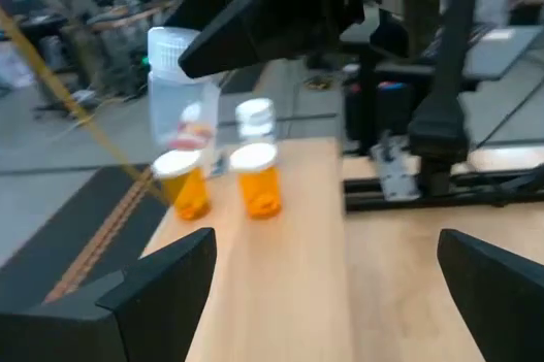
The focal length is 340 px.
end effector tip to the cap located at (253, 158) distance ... 0.223 metres.
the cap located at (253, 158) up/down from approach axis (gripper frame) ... 0.027 metres down.
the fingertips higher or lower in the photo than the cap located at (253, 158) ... Lower.
